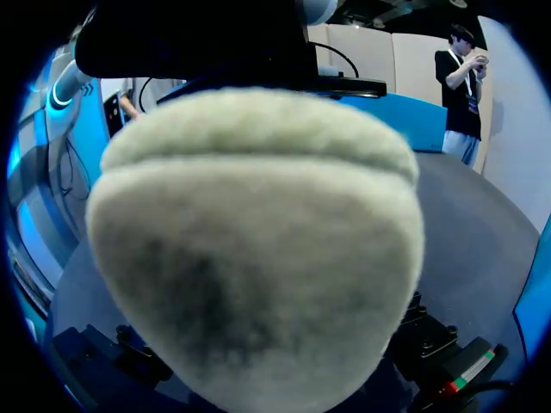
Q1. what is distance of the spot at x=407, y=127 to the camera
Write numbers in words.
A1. three hundred thirty-five millimetres

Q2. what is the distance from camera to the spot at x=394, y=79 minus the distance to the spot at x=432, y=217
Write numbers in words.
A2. one thousand three hundred ten millimetres

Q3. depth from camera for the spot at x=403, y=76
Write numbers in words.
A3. one thousand three hundred sixty millimetres

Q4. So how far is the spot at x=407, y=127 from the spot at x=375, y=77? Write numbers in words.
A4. one thousand nine hundred fifty-five millimetres

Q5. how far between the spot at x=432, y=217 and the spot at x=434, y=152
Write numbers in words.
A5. three hundred sixty-four millimetres

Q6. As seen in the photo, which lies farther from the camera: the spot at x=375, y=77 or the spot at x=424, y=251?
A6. the spot at x=375, y=77

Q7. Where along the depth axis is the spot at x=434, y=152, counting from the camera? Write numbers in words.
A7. three hundred seventy-five millimetres

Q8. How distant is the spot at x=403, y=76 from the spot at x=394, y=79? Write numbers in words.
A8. one hundred thirty-eight millimetres

